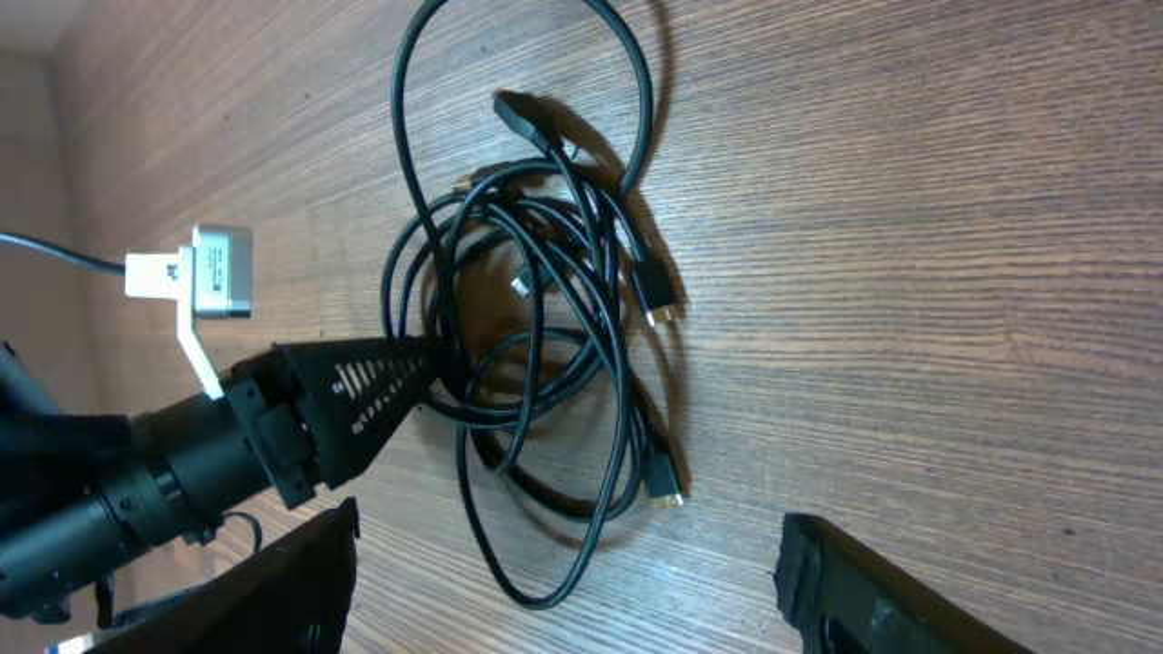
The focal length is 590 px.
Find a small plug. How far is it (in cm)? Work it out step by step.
Position in the image: (651, 278)
Edges: (647, 261), (664, 322)
Span in the image = sqrt((664 - 647)**2 + (322 - 261)**2) = 63 px
True span ~ 2.7 cm
Depth = focal length * true span / span in the image = 590 * 2.7 / 63 = 25.3 cm
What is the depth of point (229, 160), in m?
0.48
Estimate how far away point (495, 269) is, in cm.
31.2
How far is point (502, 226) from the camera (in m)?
0.28
